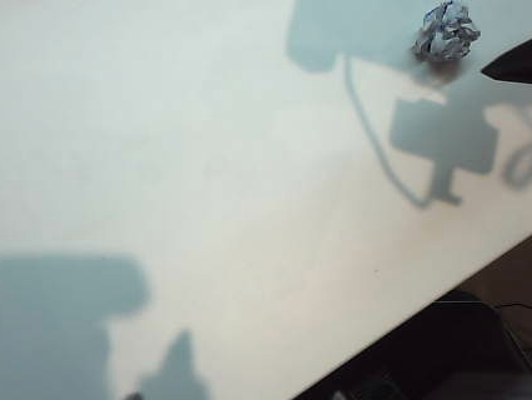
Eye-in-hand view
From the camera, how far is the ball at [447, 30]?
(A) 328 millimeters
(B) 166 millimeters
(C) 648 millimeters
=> (A) 328 millimeters
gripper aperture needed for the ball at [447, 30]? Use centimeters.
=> 3.0 centimeters.
